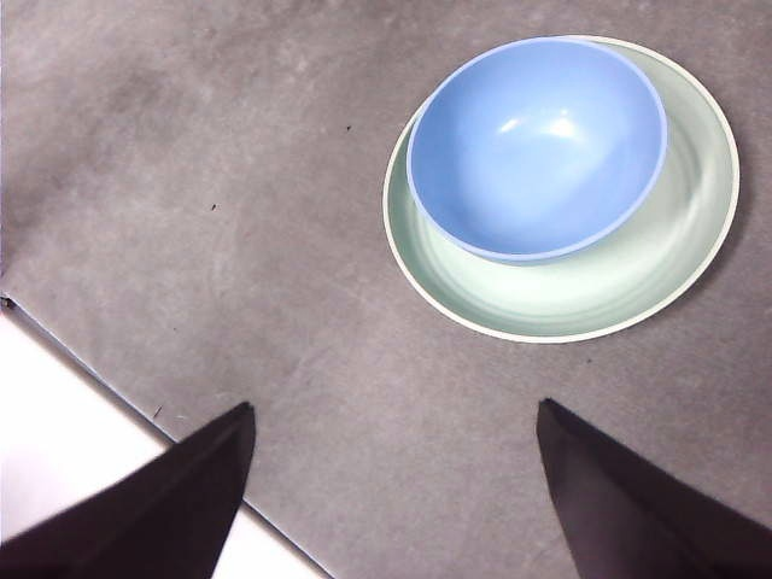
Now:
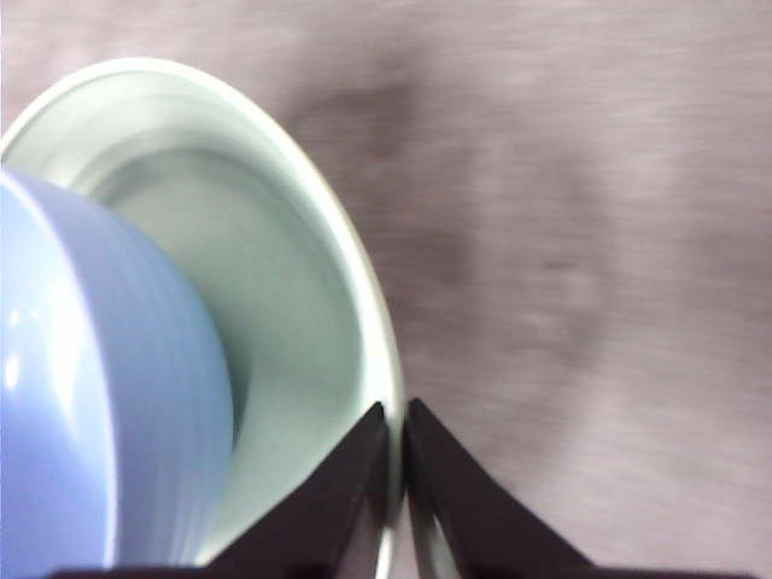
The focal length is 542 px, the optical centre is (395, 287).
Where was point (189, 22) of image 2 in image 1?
out of view
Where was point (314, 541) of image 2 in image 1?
on the gripper
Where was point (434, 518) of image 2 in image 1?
on the gripper
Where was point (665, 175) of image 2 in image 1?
out of view
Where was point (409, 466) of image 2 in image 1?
on the gripper
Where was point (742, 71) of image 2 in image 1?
out of view
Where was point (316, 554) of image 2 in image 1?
on the gripper
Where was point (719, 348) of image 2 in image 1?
out of view
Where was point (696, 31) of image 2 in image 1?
out of view
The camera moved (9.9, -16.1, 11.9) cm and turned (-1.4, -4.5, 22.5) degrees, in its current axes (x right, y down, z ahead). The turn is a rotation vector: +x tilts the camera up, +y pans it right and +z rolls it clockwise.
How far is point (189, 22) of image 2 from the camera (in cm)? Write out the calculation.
Same point in image 1: out of view, so can't triangulate
Depth by eye ≈ 30.9 cm
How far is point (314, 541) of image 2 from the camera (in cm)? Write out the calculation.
Same point in image 1: it moves with the camera, so can't triangulate
Depth by eye ≈ 7.1 cm
